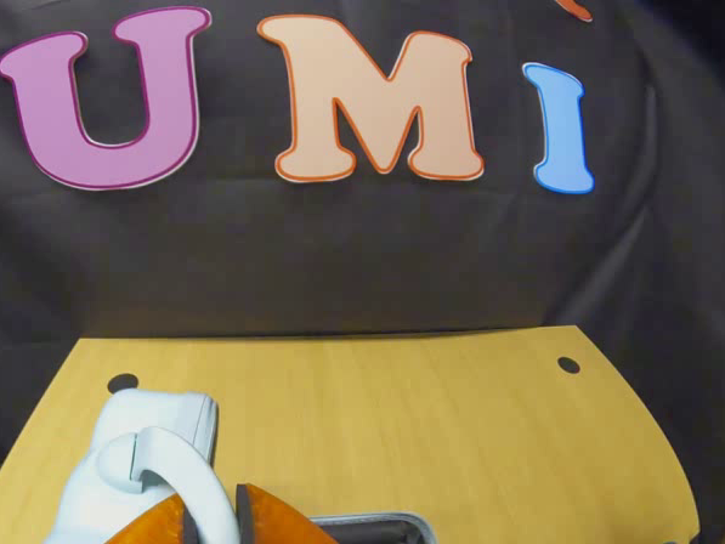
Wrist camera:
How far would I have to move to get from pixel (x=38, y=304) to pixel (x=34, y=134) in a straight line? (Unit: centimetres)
The distance from pixel (x=38, y=304) to pixel (x=34, y=134) is 35.2 centimetres.

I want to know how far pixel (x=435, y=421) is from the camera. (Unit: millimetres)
The z-distance from the camera to pixel (x=435, y=421) is 543 millimetres.

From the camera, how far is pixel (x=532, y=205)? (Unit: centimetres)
Seen from the camera, pixel (x=532, y=205) lies at a depth of 68.1 centimetres.

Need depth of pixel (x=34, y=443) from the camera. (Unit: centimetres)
In this image, the depth of pixel (x=34, y=443) is roughly 34.2 centimetres.

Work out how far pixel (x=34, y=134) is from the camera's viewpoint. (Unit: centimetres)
Measured from the camera, pixel (x=34, y=134) is 38.1 centimetres away.

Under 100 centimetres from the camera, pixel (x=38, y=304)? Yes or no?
yes

